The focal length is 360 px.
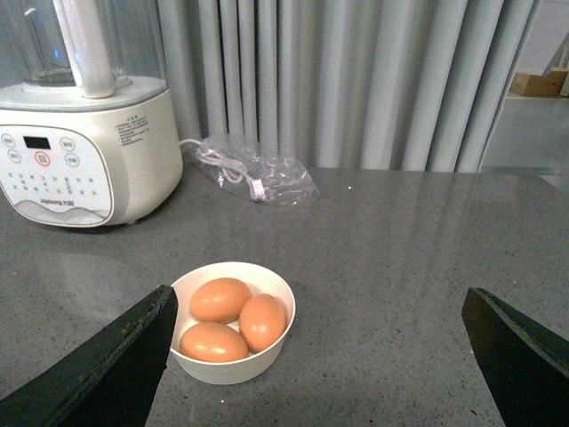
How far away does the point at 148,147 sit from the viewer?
0.457 meters

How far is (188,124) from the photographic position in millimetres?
655

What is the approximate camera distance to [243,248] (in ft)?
1.500

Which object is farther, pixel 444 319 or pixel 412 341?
pixel 444 319

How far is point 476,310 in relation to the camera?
3.75 inches

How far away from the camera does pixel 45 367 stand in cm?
30.2

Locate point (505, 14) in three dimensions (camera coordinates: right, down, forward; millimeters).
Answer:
(337, -311, 537)

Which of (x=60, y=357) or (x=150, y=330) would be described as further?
(x=60, y=357)

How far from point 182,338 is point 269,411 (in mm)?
90

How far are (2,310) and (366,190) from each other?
0.518 metres

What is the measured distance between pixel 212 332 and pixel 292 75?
464 mm

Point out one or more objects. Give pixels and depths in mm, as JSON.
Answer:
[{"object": "pale pleated curtain", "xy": [356, 79], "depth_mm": 633}]

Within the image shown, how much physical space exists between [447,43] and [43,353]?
67.0 cm

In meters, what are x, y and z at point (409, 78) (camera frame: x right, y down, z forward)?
(0.220, -0.246, 0.622)

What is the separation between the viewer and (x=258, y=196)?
0.553 meters

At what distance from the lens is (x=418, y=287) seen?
0.396 metres

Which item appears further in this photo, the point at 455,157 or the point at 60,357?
the point at 455,157

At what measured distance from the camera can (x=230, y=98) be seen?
24.80 inches
